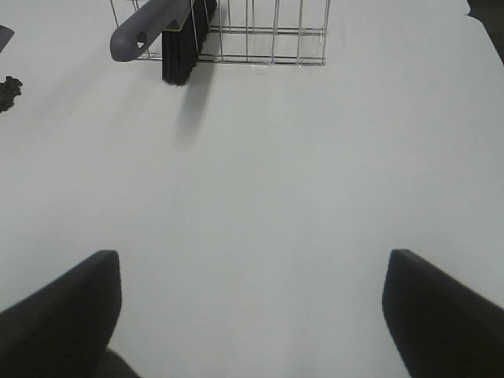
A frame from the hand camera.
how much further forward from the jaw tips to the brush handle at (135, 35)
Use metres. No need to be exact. Approx. 0.30 metres.
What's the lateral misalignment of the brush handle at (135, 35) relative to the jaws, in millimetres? Maybe 105 millimetres to the left.
